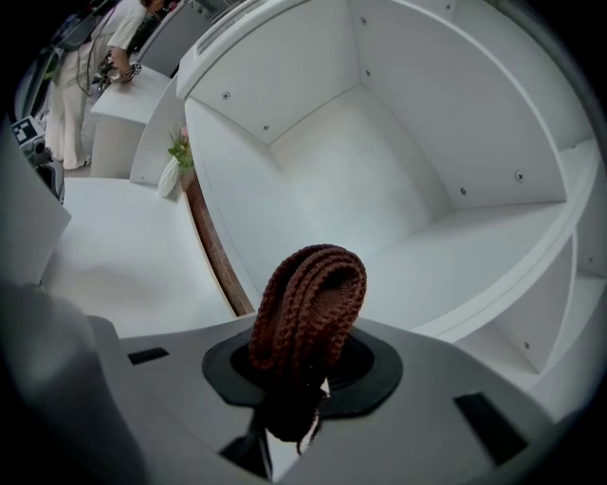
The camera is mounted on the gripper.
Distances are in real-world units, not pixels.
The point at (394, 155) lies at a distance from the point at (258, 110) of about 30 cm.
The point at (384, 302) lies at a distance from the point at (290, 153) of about 36 cm.
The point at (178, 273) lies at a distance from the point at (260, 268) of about 54 cm.
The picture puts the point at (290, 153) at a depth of 32 cm.
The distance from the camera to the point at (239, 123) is 23 cm.
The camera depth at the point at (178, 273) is 44 cm.
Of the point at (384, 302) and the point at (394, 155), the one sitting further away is the point at (394, 155).
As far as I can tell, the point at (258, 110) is 23 cm from the camera.
